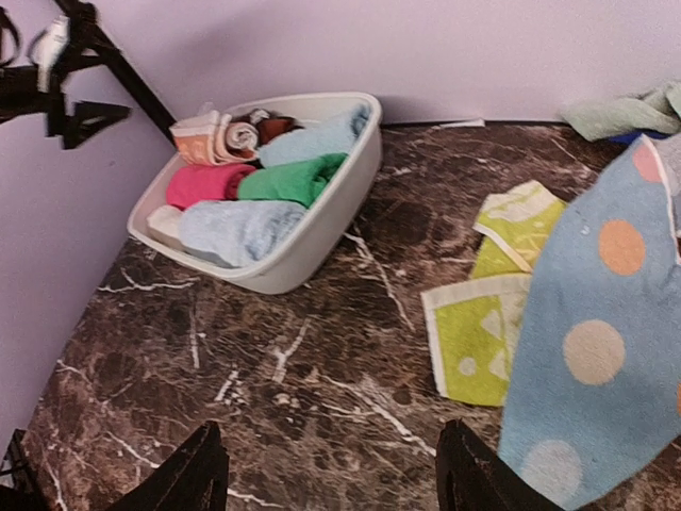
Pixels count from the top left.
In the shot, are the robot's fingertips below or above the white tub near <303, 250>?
below
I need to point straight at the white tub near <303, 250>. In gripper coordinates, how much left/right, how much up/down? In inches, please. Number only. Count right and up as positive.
(-1.0, -2.1)
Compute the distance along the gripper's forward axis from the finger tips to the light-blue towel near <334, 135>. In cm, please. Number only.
32.8
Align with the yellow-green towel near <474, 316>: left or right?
right
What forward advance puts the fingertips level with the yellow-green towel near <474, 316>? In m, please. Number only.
0.147
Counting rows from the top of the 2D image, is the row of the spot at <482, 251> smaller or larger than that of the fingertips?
smaller
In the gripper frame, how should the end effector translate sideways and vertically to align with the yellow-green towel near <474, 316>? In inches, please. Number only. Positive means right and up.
(4.1, -2.4)
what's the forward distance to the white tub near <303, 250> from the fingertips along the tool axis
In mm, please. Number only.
242
